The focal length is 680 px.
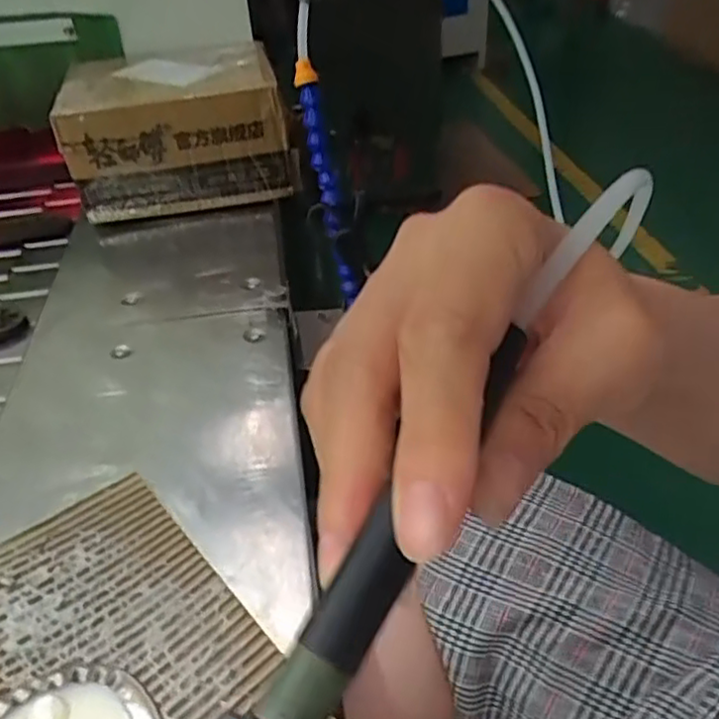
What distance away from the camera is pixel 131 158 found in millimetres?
771

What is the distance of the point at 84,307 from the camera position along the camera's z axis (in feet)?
2.282

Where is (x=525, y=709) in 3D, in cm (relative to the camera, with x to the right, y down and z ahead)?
(10.4, 21.9, 42.6)

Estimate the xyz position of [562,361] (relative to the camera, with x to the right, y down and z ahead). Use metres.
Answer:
(0.047, 0.001, 0.157)

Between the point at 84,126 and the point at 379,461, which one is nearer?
the point at 379,461

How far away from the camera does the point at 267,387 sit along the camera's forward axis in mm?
584

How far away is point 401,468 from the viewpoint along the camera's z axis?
133 mm

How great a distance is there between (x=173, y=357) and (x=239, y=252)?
0.255 metres

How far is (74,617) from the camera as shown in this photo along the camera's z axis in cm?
41.2

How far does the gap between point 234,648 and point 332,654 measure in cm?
29.2

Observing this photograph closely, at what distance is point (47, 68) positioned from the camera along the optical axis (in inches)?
35.90

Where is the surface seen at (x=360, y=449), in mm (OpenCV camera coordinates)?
(0, 20, 149)

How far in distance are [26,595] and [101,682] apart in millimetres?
316

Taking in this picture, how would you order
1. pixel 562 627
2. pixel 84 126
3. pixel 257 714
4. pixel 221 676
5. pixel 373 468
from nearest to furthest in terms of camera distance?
pixel 257 714
pixel 373 468
pixel 221 676
pixel 562 627
pixel 84 126

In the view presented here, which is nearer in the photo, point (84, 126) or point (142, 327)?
point (142, 327)

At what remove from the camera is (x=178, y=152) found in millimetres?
780

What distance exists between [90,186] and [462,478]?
786 mm

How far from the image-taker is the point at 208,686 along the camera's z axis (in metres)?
0.376

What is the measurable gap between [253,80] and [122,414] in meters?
0.453

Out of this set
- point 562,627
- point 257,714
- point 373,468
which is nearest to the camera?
point 257,714

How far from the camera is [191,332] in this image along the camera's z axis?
65.1cm

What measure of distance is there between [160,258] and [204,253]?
5.3cm

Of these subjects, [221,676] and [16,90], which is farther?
[16,90]
